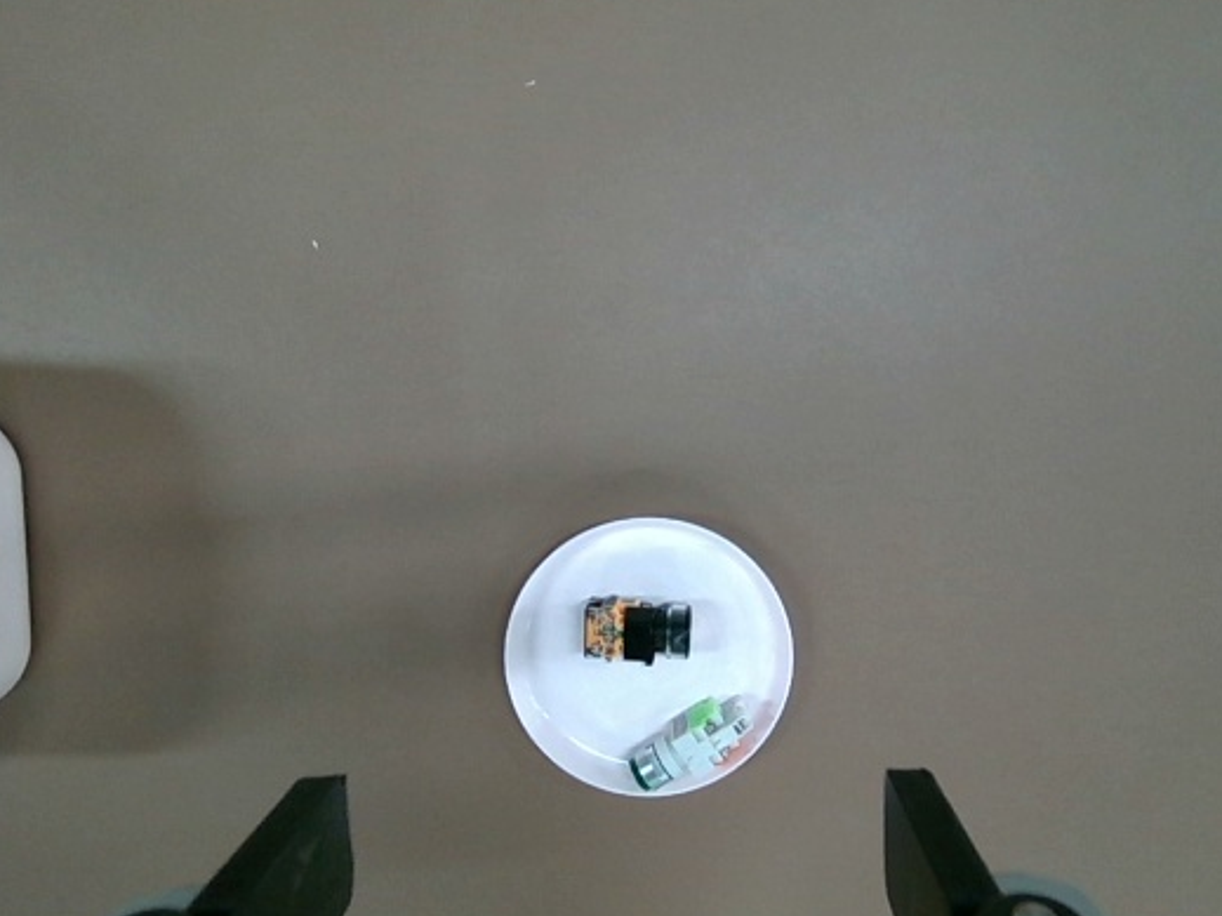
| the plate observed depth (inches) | 23.7 |
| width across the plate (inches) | 7.1 |
